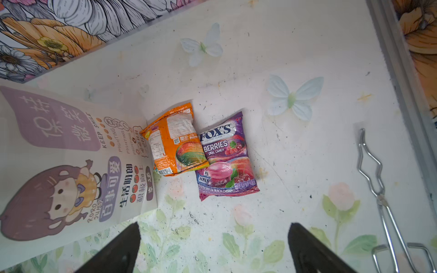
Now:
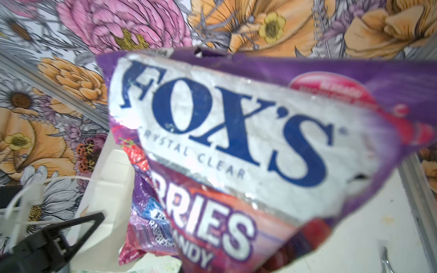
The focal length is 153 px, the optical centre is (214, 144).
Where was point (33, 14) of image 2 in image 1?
out of view
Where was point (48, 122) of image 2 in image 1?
out of view
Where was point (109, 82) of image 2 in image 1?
moved
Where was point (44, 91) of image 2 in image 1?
out of view
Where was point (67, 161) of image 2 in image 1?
out of view
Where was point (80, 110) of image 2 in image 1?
out of view
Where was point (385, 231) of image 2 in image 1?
[361, 111]
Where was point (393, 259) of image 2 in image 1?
[370, 140]
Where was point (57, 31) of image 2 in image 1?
out of view
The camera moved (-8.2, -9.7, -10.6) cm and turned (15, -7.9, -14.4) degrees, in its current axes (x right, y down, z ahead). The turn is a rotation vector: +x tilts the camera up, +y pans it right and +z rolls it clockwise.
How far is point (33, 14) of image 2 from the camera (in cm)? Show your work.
Same point in image 1: out of view, so can't triangulate
Depth ≈ 40.1 cm
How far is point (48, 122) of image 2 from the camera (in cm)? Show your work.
Same point in image 1: out of view, so can't triangulate
Depth ≈ 63.7 cm
